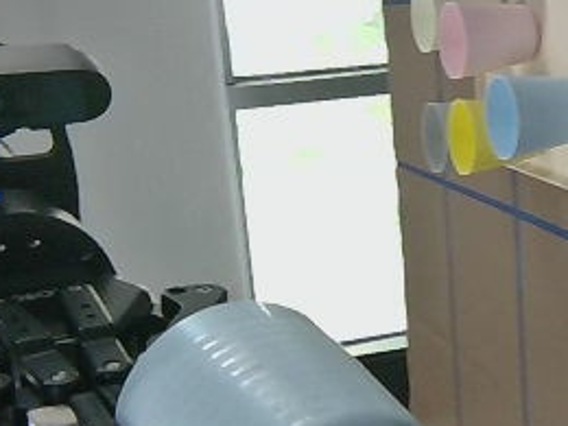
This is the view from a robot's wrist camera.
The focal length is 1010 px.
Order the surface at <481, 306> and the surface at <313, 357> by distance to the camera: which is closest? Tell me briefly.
Closer: the surface at <313, 357>
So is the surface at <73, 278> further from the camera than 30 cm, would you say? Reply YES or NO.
YES
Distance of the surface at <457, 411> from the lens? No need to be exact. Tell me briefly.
130 cm from the camera.
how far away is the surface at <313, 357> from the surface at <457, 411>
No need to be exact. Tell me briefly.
approx 105 cm
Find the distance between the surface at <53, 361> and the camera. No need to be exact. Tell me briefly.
About 33 cm.
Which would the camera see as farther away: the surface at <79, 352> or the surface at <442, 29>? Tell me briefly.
The surface at <442, 29> is farther.
